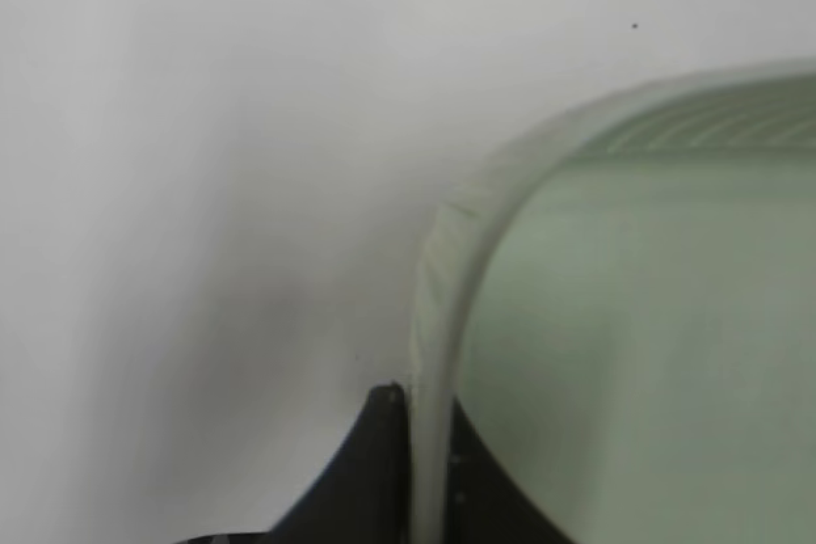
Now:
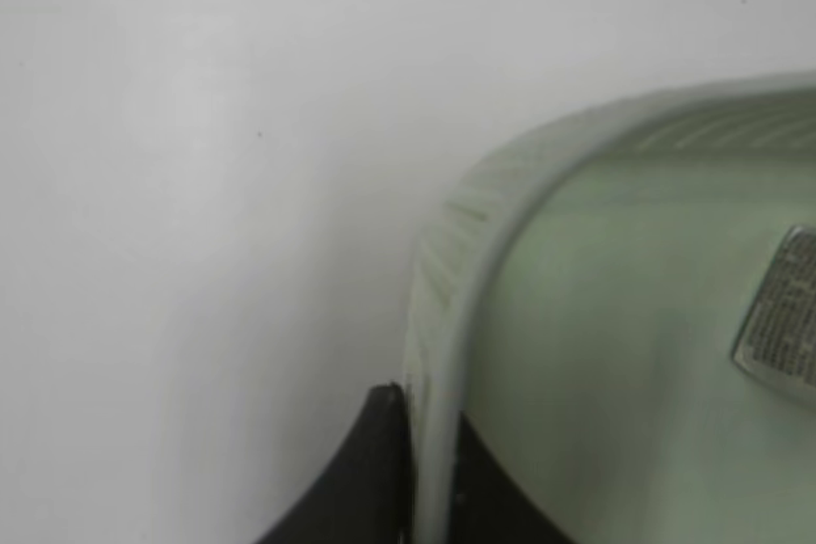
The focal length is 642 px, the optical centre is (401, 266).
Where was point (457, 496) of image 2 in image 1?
on the gripper
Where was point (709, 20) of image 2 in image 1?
out of view
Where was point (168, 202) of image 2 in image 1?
out of view
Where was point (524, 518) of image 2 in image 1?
on the gripper
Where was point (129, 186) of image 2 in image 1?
out of view
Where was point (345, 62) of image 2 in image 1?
out of view
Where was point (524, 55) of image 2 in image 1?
out of view
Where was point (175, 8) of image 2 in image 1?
out of view
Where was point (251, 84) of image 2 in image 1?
out of view
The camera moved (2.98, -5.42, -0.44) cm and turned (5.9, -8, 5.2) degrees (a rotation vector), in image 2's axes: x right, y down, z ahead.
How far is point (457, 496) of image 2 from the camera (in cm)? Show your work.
Match in image 1: it moves with the camera, so can't triangulate
Depth by eye ≈ 8.2 cm
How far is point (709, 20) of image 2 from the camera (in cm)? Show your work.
Match in image 1: out of view, so can't triangulate
Depth by eye ≈ 22.3 cm
